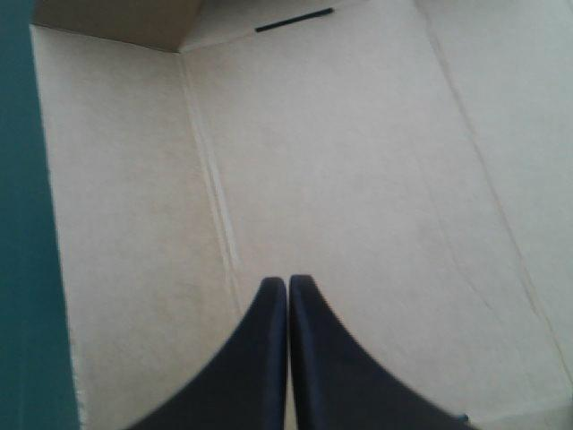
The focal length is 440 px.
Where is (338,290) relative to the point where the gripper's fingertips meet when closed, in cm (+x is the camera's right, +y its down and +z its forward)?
(3.4, 3.1, 16.1)

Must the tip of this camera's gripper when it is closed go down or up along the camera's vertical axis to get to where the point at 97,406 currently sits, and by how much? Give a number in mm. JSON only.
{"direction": "down", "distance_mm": 70}

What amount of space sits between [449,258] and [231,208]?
145 millimetres

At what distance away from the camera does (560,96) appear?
0.961 feet

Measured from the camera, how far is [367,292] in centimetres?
27.9

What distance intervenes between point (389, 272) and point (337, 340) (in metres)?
0.206

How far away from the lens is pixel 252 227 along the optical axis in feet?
0.974

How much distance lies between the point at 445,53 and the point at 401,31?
34 millimetres

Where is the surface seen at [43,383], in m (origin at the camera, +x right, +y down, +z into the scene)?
(-0.152, 0.122, 0.285)

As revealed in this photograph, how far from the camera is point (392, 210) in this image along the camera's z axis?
28.9 centimetres

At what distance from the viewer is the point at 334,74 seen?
0.314 meters

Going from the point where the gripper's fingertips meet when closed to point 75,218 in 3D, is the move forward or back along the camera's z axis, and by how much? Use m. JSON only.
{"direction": "forward", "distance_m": 0.120}

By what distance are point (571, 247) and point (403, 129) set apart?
4.89 inches

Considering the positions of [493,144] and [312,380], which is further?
[493,144]

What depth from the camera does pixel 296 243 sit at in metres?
0.291

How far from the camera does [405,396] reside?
6.6 centimetres

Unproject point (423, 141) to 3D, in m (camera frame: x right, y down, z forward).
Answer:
(0.093, -0.035, 0.297)

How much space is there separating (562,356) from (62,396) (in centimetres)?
30.3

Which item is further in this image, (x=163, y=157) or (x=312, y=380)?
(x=163, y=157)

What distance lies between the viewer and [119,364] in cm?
22.6

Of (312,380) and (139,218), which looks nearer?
(312,380)

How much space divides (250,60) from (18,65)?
181 mm

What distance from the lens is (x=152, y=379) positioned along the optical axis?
234 mm

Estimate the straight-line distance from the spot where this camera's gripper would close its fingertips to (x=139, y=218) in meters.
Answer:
0.169

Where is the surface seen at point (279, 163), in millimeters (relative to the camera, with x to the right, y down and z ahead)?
(-2, -20, 305)
